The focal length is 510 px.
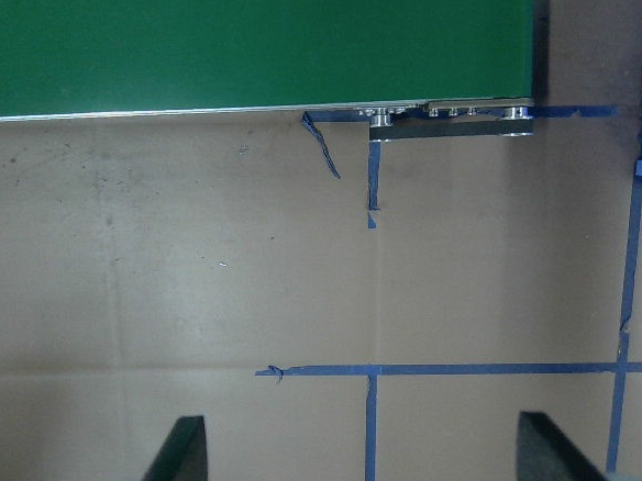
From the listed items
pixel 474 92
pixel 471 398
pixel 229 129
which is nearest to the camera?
pixel 474 92

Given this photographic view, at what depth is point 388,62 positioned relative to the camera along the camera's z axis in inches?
14.94

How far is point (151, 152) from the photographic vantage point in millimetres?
463

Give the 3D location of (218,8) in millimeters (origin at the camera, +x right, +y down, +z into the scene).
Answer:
(-76, -172, 377)

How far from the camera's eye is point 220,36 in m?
0.38

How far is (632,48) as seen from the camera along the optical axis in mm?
441

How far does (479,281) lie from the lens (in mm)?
477

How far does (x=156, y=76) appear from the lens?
383 millimetres

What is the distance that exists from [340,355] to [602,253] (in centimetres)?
26.2

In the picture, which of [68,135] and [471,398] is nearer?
[68,135]

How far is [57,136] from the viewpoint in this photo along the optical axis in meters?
0.46

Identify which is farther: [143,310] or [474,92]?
[143,310]

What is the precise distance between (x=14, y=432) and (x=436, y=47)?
534mm

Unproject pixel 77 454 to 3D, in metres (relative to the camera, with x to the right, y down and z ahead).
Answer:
(-0.246, 0.216, 0.514)

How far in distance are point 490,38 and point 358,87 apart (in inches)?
4.03

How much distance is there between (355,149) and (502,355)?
9.47 inches

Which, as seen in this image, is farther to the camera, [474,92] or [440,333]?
[440,333]

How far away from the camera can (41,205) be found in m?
0.47

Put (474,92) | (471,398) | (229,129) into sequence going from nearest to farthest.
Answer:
(474,92) → (229,129) → (471,398)

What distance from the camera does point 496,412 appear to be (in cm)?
49.8

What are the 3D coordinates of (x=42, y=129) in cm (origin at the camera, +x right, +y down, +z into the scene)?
(-25.2, -10.1, 46.1)

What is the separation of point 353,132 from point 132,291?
0.26 meters

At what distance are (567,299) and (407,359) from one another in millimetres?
160
